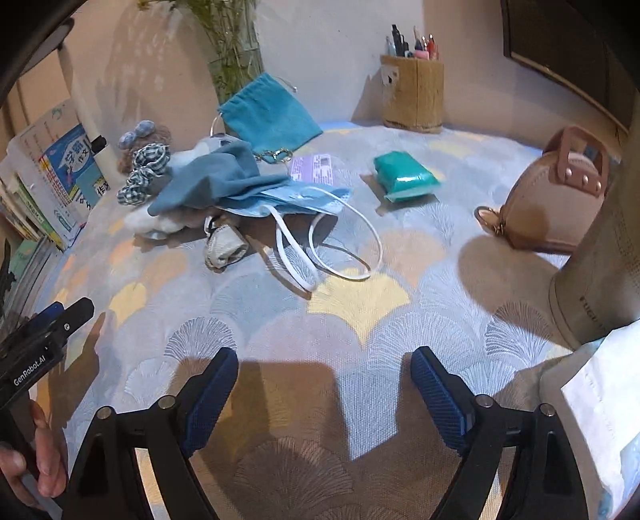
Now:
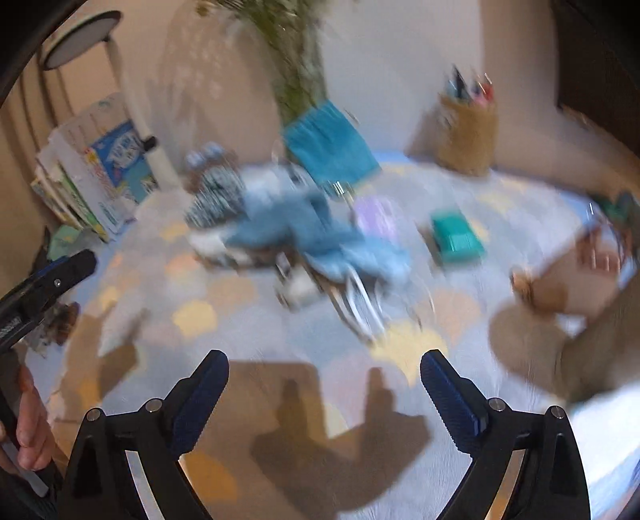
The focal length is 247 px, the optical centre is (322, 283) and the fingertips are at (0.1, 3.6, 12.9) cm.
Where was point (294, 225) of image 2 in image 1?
[212, 177]
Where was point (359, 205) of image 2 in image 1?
[295, 162]
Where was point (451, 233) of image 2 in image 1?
[397, 170]
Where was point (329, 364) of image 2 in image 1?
[258, 324]
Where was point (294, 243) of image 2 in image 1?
[212, 194]
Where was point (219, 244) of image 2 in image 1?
[146, 216]
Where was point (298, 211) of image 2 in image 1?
[216, 161]
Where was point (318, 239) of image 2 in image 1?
[237, 187]
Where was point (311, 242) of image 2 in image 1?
[230, 191]
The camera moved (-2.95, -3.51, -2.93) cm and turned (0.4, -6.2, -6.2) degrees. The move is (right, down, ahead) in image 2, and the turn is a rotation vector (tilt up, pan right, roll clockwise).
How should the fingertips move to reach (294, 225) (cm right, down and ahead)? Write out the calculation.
Match in image 1: (212, 177)
Lens distortion: too large to triangulate
Depth ~ 17.4 cm
Right of the camera = (x - centre x) * depth / focal length = (294 - 322) * 17.4 / 247 = -2.0 cm
Down from the camera = (y - centre y) * depth / focal length = (225 - 283) * 17.4 / 247 = -4.1 cm
Offset = (right, down, depth) - fingertips = (-2.0, -4.1, 17.4) - (0.1, 3.6, 12.9) = (-2.1, -7.7, 4.5) cm
Between the fingers? no
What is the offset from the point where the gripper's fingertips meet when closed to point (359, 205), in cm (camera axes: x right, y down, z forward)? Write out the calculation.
Match in image 1: (295, 162)
Lens distortion: too large to triangulate
Depth ~ 24.8 cm
Right of the camera ~ 3.9 cm
Down from the camera ~ -8.2 cm
Offset = (right, down, depth) - fingertips = (3.9, -8.2, 24.8) - (0.1, 3.6, 12.9) = (3.8, -11.8, 11.9) cm
Between the fingers? no
